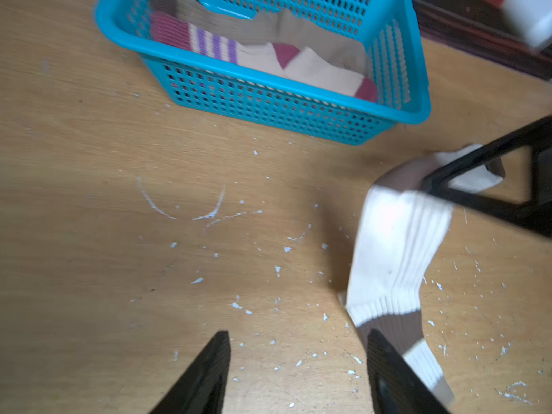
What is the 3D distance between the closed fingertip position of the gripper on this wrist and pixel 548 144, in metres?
0.164

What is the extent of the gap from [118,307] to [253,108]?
0.247 meters

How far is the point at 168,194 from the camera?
0.276 metres

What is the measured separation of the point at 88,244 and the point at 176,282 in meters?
0.094

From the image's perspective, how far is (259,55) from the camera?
316mm

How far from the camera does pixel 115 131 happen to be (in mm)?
286

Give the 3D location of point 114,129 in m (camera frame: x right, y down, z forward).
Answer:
(-0.189, -0.085, 0.286)

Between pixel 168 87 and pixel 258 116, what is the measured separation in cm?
10.8

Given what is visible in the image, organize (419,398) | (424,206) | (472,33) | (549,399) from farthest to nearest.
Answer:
(472,33) > (549,399) > (424,206) > (419,398)

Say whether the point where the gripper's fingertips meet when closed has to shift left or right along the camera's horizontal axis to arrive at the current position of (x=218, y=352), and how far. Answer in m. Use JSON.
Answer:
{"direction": "left", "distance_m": 0.026}

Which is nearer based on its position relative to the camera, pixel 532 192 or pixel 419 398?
pixel 419 398

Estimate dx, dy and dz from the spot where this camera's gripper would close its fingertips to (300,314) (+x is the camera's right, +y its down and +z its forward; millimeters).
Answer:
(23, 65, 169)

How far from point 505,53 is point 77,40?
0.858 metres

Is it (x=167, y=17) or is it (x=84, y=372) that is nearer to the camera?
(x=84, y=372)

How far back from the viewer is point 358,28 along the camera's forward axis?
0.384 metres

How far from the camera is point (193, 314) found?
24.5 centimetres

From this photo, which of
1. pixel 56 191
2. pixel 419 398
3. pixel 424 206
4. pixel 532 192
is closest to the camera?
pixel 419 398

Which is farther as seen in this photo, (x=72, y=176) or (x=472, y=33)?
(x=472, y=33)

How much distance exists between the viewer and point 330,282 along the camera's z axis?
28.2cm

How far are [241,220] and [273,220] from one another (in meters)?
0.039

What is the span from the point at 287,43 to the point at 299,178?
7.51 inches

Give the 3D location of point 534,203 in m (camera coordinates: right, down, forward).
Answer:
(0.137, -0.002, 0.114)

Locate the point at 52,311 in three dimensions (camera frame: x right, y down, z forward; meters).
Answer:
(-0.203, 0.090, 0.225)

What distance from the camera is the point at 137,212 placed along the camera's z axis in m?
0.264

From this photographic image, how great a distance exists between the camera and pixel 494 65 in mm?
514

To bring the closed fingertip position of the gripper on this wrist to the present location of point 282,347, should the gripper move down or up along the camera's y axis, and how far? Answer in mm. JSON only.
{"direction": "down", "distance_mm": 92}

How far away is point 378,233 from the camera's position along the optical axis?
191 millimetres
